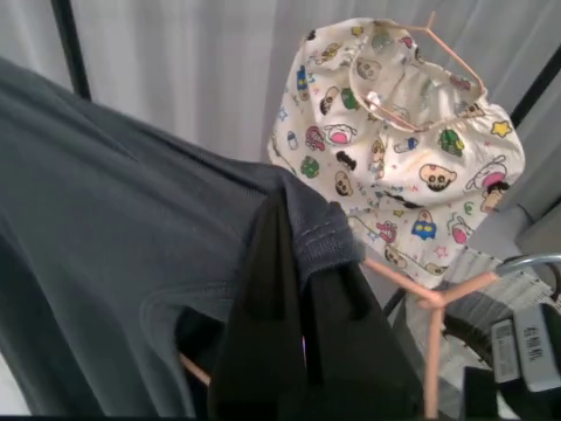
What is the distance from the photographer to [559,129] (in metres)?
1.57

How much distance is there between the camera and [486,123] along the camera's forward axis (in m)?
0.52

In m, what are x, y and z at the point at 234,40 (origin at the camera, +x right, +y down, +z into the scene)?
(-0.139, -0.505, 1.119)

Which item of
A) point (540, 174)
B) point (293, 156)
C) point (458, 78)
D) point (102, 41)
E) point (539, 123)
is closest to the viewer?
point (458, 78)

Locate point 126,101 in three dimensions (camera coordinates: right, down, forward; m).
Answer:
(-0.504, -0.358, 1.211)

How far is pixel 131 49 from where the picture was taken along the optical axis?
1.08 meters

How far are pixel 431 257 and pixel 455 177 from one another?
0.17 meters

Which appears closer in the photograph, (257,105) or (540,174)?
(257,105)

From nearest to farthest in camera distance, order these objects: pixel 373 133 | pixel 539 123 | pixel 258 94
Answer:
pixel 373 133 → pixel 258 94 → pixel 539 123

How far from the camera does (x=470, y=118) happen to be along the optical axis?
524 mm

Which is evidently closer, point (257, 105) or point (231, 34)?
point (231, 34)

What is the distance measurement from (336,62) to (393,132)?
0.478 feet

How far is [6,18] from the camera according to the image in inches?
37.94

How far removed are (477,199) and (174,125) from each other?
1027mm

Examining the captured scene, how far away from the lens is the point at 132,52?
109.2 centimetres

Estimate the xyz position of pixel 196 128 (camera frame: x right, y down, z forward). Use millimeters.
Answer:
(-300, -293, 1337)

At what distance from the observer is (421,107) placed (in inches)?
22.94

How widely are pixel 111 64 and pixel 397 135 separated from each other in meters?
0.93

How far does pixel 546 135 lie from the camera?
62.69 inches

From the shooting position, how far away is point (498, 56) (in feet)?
4.21

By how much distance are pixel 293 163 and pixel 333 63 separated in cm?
25.2

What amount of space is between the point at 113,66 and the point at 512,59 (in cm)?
129.2

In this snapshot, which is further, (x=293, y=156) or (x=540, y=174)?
(x=540, y=174)
